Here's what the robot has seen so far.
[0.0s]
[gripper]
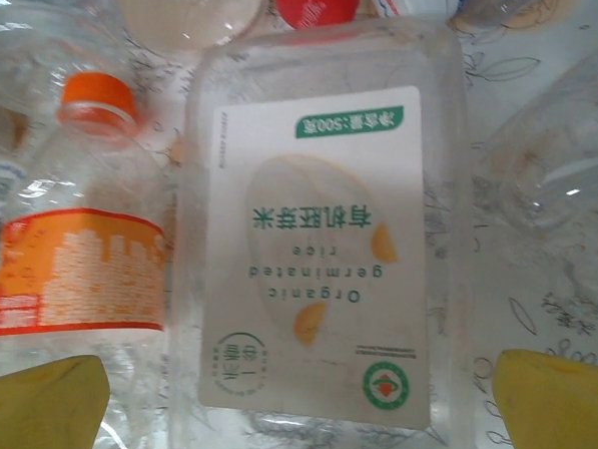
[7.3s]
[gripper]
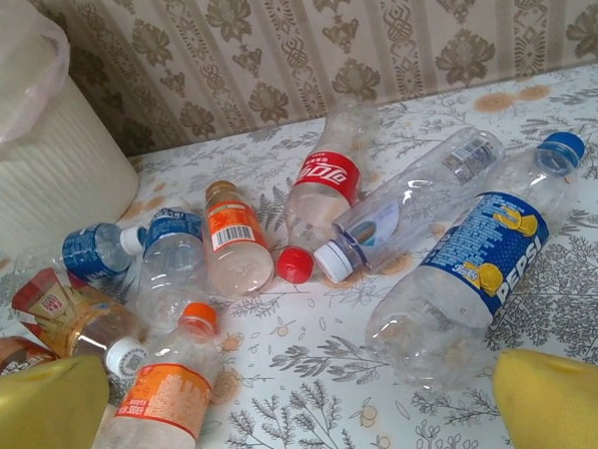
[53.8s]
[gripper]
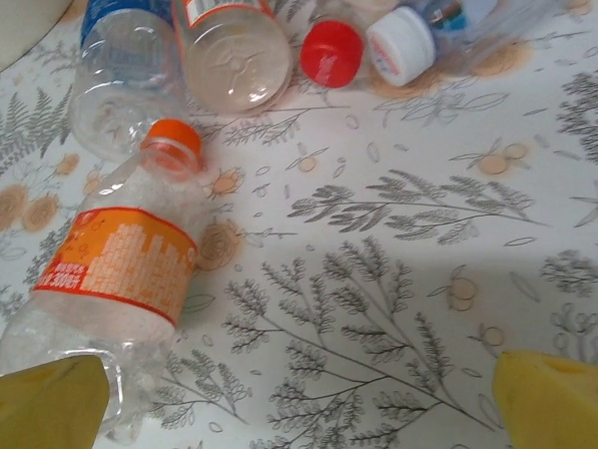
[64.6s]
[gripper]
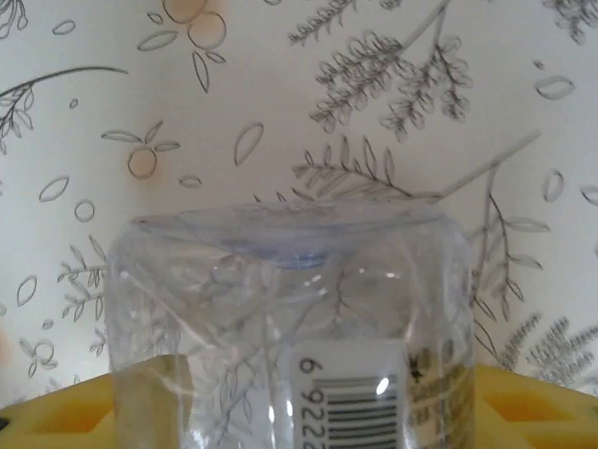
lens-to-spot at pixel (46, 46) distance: 104 millimetres
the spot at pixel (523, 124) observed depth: 85 millimetres
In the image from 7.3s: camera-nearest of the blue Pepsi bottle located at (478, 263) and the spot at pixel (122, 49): the blue Pepsi bottle located at (478, 263)
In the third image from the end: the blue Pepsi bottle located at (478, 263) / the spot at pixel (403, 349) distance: 70 millimetres
